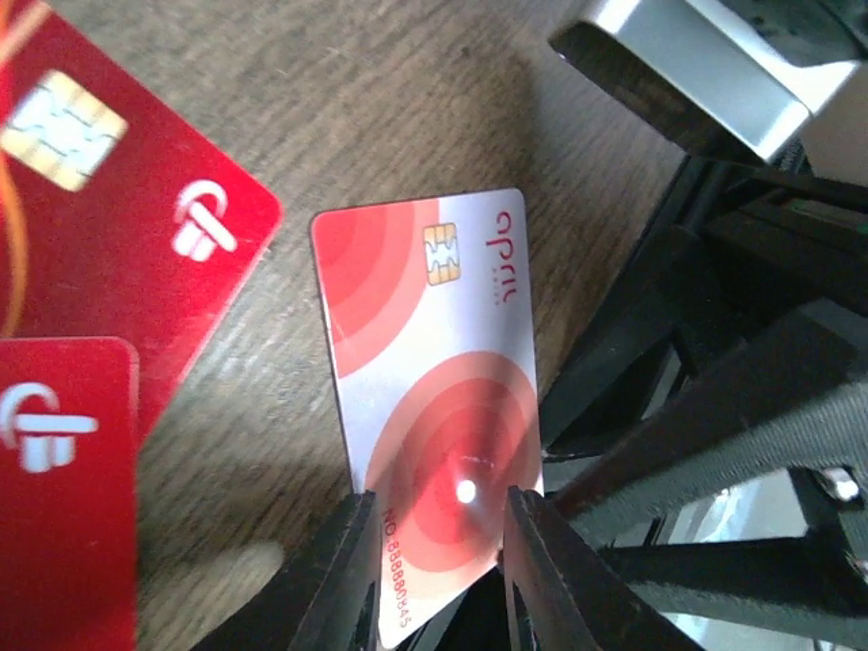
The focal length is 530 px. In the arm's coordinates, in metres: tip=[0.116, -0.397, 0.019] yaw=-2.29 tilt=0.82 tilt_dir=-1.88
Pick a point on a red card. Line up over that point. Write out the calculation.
Red card: at (68, 389)
Spot straight below the gripper: (401, 503)
Gap right in the picture ≈ -0.051 m
Gap up in the picture ≈ 0.032 m
Picture right, in the arm's axes = (cos(yaw), sin(yaw)) = (cos(-2.29), sin(-2.29)) = (-0.659, -0.752)
Picture up, in the arm's axes = (-sin(yaw), cos(yaw)) = (0.752, -0.659)
Move = gap right · picture right + gap up · picture up = -0.051 · (-0.659, -0.752) + 0.032 · (0.752, -0.659) = (0.058, 0.017) m
New position = tip + move = (0.116, -0.397) + (0.058, 0.017) = (0.174, -0.380) m
Length of the move = √(0.058² + 0.017²) = 0.060 m
Lined up before the move (within 0.02 m)? 0.060 ≥ 0.02, so no
